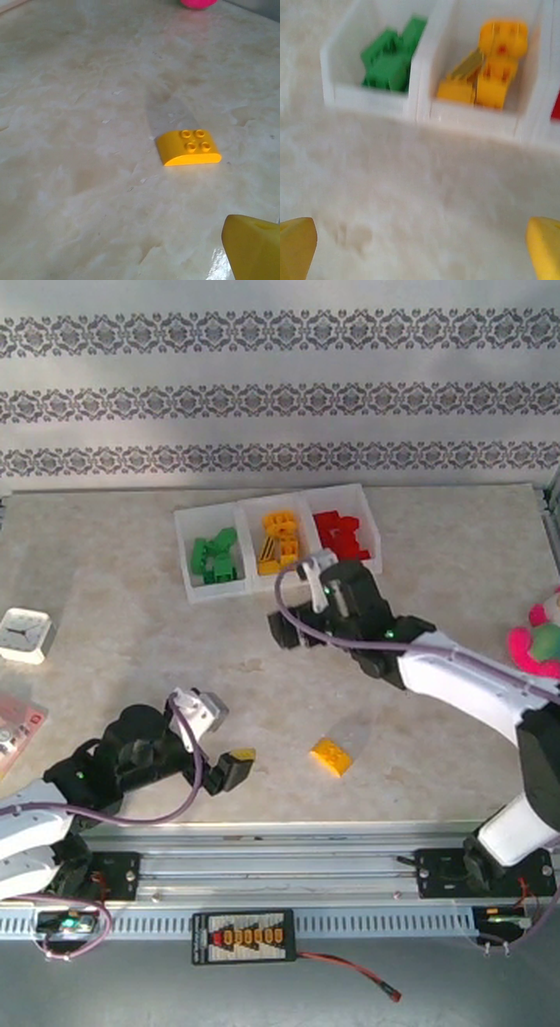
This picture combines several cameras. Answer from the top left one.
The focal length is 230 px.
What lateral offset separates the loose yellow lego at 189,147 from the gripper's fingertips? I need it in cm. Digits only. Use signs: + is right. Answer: +7.9
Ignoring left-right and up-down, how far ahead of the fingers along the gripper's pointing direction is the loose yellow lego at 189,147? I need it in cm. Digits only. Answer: 12.9
